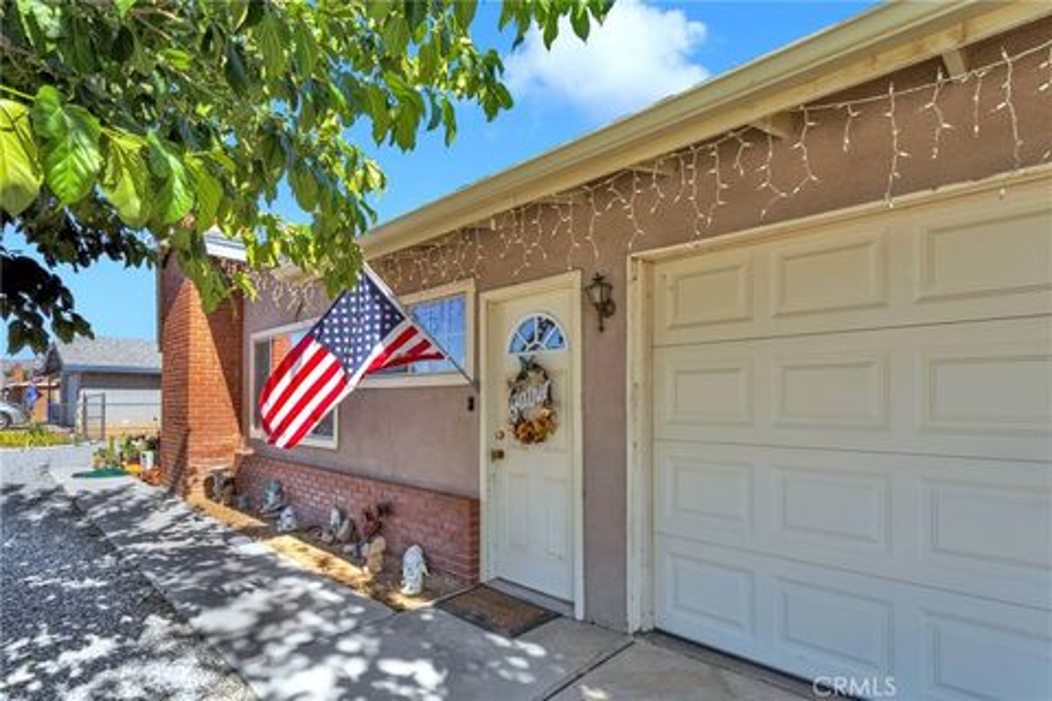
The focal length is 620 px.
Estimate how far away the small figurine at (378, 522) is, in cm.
582.0
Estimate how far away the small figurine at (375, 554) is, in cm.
536.7
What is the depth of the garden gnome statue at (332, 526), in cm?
634.4
